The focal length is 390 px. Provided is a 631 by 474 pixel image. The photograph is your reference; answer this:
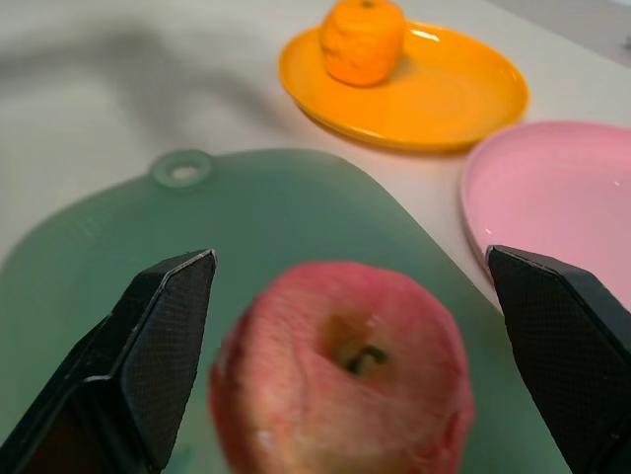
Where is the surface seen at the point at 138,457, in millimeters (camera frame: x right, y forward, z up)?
(-28, 63, -36)

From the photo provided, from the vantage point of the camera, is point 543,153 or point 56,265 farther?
point 543,153

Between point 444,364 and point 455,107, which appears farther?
point 455,107

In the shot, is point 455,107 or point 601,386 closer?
point 601,386

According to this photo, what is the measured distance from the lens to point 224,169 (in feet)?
0.804

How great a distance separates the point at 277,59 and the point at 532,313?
12.90 inches

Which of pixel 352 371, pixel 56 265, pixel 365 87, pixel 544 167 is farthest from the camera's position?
pixel 365 87

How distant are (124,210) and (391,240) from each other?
15.0 cm

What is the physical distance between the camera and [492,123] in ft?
0.945

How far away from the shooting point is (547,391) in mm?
75

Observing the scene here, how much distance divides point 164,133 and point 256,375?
22.0 cm

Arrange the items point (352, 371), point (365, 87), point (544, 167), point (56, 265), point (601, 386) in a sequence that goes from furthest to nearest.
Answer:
point (365, 87), point (544, 167), point (56, 265), point (352, 371), point (601, 386)

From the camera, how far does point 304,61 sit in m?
0.331

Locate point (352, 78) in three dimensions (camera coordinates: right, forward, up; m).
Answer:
(0.034, 0.311, 0.126)

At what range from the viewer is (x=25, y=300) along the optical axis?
0.586ft

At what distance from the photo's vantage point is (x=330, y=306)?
0.109 metres

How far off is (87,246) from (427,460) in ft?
0.611

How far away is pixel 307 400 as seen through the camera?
90 millimetres

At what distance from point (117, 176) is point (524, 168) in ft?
0.853

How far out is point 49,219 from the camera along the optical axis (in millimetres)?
210

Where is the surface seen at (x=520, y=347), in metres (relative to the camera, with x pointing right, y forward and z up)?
(0.047, 0.086, -0.025)

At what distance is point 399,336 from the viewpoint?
0.341 ft
